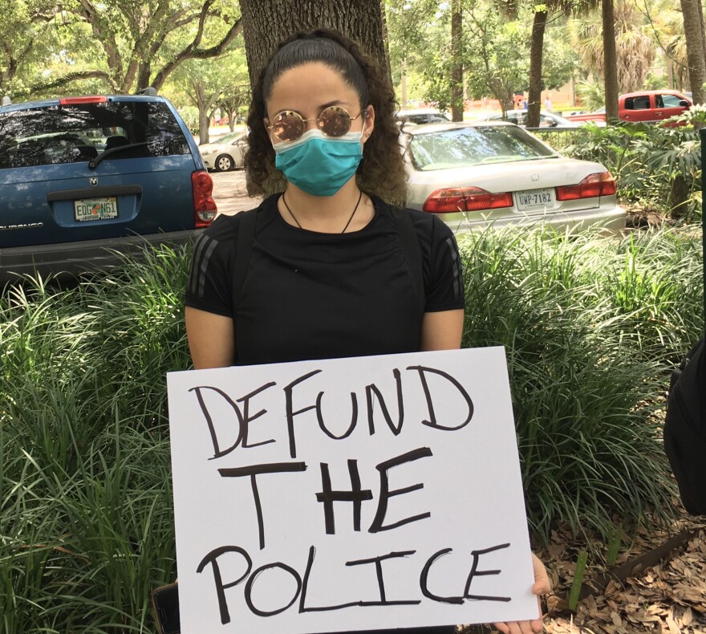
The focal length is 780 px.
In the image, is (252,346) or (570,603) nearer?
(252,346)

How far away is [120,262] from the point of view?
579 cm

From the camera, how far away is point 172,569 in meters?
2.47

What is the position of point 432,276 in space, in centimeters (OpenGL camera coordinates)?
(18, 9, -174)

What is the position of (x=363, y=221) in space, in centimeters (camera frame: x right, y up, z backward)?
(2, 21, -174)

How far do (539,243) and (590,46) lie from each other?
41.3 metres

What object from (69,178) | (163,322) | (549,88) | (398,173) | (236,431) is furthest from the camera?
(549,88)

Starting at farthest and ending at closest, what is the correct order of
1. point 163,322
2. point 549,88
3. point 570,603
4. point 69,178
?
point 549,88, point 69,178, point 163,322, point 570,603

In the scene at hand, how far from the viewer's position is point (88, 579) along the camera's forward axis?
239cm

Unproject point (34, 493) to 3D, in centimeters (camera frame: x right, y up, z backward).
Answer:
(-115, -64, -282)

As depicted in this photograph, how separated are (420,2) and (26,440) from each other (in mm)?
18248

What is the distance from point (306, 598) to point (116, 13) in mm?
17989

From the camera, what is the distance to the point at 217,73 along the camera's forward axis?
37.5m

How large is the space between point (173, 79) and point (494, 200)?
2854 cm

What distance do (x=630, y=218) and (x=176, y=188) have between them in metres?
5.35

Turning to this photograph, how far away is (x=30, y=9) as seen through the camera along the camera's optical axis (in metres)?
18.5

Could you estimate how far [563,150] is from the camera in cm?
1362

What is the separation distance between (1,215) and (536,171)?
13.5ft

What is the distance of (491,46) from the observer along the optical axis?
17953 millimetres

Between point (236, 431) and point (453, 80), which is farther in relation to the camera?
point (453, 80)

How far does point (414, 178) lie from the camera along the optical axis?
20.3 feet

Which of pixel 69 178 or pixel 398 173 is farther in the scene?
pixel 69 178

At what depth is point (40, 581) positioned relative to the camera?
2.35m
